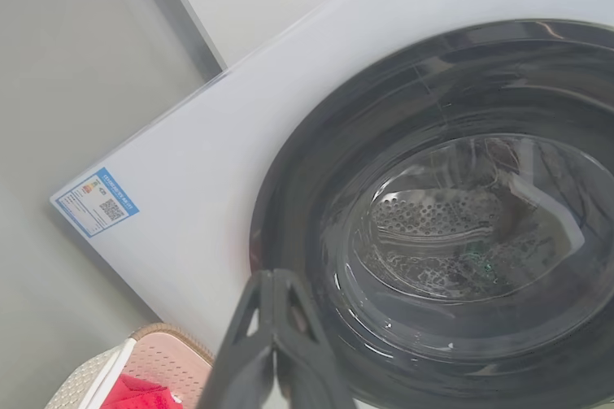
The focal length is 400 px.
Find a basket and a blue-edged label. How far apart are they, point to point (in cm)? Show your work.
Basket: at (159, 355), depth ≈ 53.7 cm
Blue-edged label: at (97, 205), depth ≈ 53.6 cm
Gap in the image plane ≈ 21.9 cm
Depth gap = 53.7 − 53.6 = 0.1 cm
Total distance = √(gap in the image plane² + depth gap²) = √(21.9² + 0.1²) = 21.9 cm
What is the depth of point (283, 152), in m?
0.40
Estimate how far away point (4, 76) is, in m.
0.59
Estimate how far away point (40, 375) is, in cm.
49.4
